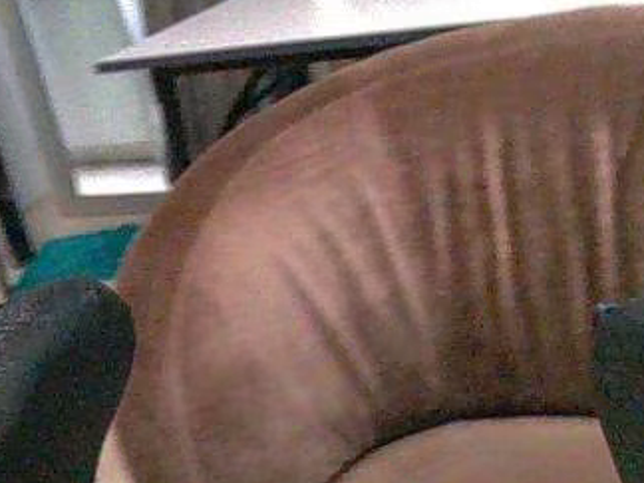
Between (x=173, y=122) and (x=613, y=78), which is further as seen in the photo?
(x=173, y=122)

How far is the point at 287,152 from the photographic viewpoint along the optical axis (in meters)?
0.777

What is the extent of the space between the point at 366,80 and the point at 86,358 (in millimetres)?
767

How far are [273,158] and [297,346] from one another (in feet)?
0.590

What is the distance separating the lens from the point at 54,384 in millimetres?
75

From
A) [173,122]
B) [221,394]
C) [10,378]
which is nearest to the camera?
[10,378]

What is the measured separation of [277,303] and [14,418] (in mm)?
658

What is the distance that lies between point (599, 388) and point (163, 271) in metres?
0.623

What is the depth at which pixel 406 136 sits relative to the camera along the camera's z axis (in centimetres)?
79.5

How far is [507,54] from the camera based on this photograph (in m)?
0.809

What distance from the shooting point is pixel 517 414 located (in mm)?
823

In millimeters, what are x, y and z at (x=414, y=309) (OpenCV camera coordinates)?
(88, 66, 790)

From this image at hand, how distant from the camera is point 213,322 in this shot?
68.5cm

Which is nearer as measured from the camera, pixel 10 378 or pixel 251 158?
pixel 10 378

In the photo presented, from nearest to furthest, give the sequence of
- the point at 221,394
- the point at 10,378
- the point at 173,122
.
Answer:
the point at 10,378 < the point at 221,394 < the point at 173,122

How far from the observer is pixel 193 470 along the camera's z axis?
2.225 ft

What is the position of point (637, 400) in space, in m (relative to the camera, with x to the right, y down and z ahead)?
(0.035, 0.018, 0.090)

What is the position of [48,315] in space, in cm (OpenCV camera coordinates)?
(-2.8, 0.8, 8.3)

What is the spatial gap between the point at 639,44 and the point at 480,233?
0.229m

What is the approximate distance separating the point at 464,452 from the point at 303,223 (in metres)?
0.270

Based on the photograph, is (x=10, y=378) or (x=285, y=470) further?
(x=285, y=470)

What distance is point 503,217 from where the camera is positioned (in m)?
0.778

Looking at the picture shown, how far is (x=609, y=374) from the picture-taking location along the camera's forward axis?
0.322ft
